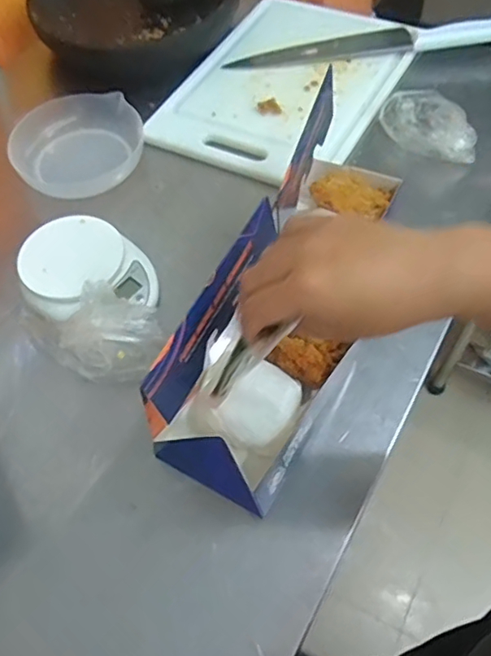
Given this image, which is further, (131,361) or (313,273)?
(131,361)

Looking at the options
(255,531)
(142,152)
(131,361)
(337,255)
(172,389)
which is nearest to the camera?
(337,255)

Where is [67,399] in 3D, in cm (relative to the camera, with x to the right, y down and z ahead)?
(-16.4, 6.6, 52.3)

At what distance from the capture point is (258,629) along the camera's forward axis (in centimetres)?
42.3

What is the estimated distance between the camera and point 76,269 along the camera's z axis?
0.577m

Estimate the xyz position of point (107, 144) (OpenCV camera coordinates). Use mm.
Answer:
(-168, -222, 708)

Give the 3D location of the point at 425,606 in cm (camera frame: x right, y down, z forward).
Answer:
(37.9, 58.7, 120.7)

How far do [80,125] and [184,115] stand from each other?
0.423 ft

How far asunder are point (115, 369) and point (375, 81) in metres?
0.500

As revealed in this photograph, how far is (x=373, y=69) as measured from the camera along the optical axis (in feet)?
2.496

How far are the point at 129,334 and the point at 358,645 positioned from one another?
962 millimetres

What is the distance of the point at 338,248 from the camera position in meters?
0.318

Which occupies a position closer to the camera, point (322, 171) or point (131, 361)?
point (131, 361)

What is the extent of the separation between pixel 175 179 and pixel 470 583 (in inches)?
42.67

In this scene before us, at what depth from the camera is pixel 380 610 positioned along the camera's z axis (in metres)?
1.178

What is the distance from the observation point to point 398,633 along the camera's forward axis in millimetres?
1159

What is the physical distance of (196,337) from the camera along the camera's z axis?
391 millimetres

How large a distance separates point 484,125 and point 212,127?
40.6 cm

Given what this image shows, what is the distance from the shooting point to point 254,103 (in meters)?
0.740

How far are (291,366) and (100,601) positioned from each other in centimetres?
24.3

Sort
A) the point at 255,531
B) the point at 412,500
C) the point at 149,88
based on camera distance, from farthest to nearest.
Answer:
the point at 412,500, the point at 149,88, the point at 255,531

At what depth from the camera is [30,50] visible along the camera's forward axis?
2.917ft

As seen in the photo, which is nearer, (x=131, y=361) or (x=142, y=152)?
(x=131, y=361)
